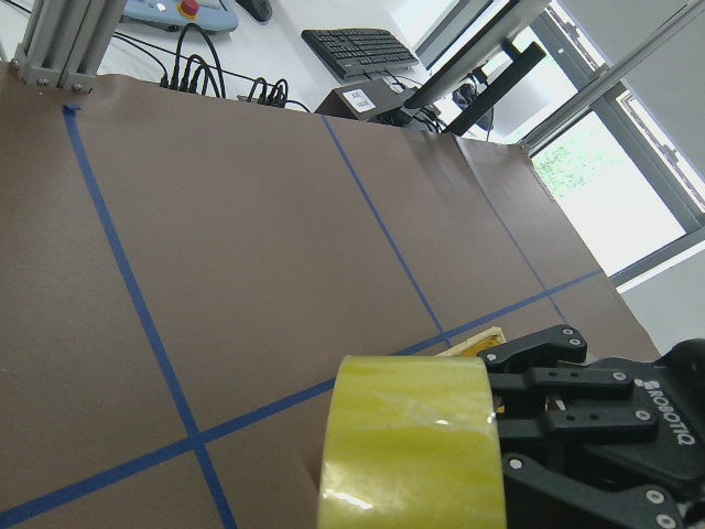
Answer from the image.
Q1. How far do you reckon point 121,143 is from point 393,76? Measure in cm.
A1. 90.2cm

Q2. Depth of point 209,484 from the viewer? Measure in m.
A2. 0.404m

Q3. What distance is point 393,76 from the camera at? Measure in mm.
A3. 1287mm

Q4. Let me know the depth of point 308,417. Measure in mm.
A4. 498mm

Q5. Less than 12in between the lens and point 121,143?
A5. No

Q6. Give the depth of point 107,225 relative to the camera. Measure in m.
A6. 0.468m

